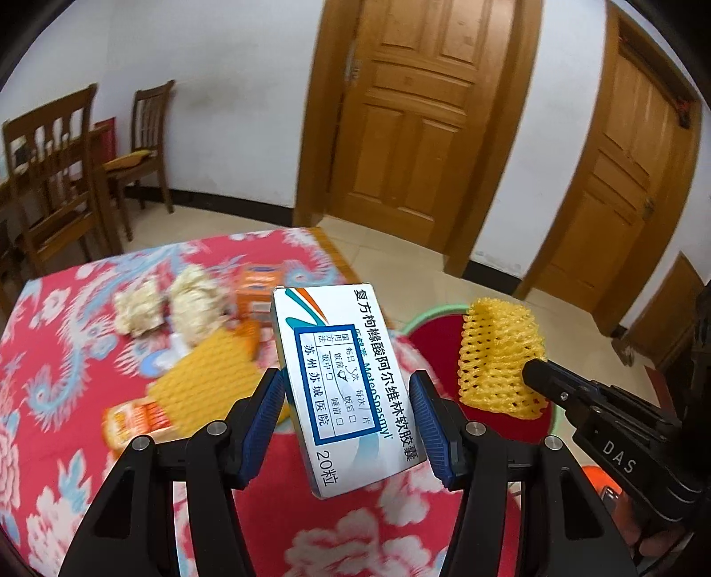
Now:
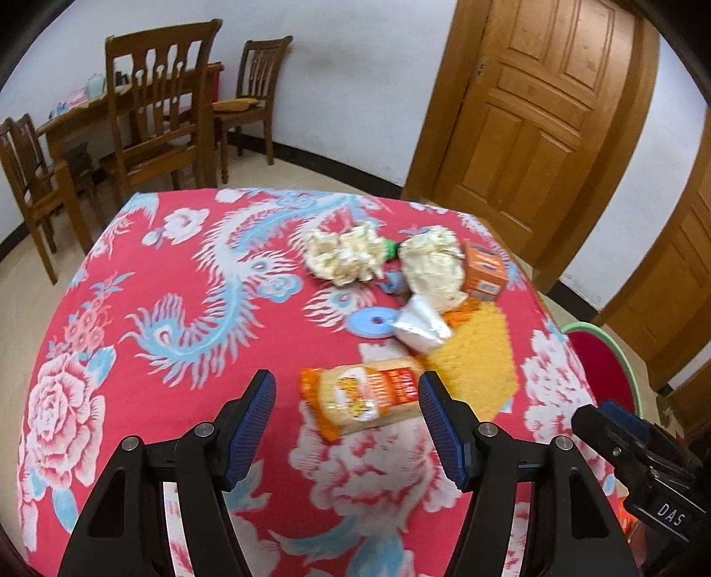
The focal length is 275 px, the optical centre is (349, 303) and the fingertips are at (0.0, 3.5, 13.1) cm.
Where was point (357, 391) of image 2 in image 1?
[124, 422]
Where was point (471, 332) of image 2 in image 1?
[197, 359]
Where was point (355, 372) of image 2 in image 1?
[125, 407]
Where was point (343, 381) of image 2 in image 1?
[117, 415]
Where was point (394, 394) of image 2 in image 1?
[149, 422]
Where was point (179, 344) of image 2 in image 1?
[48, 401]
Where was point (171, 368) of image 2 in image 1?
[44, 419]
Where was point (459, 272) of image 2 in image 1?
[201, 304]
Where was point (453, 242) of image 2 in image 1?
[199, 276]
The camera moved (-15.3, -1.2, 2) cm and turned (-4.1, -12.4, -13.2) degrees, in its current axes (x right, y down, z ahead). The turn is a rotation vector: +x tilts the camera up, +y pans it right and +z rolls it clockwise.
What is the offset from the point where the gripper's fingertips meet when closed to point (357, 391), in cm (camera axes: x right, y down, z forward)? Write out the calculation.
Same point in image 1: (124, 422)
Lens distortion: too large to triangulate
Depth ≈ 15.8 cm
Right of the camera = (x − centre x) × depth ÷ focal length = (357 − 349) × 15.8 ÷ 275 = 0.5 cm
Down from the camera = (y − centre y) × depth ÷ focal length = (391 − 303) × 15.8 ÷ 275 = 5.1 cm
Offset = (right, down, depth) − fingertips = (0.5, 5.1, 15.8) − (0.0, 3.5, 13.1) = (0.5, 1.6, 2.7) cm
If I closed now, would that point be between the fingertips? no
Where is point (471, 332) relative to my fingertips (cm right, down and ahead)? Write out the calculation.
Same point in image 1: (197, 359)
Lens distortion: too large to triangulate
Depth ≈ 15.8 cm
Right of the camera ≈ 7.5 cm
Down from the camera ≈ 1.8 cm
Offset = (right, down, depth) − fingertips = (7.5, 1.8, 15.8) − (0.0, 3.5, 13.1) = (7.5, -1.7, 2.7) cm
If I closed now, would that point be between the fingertips? no
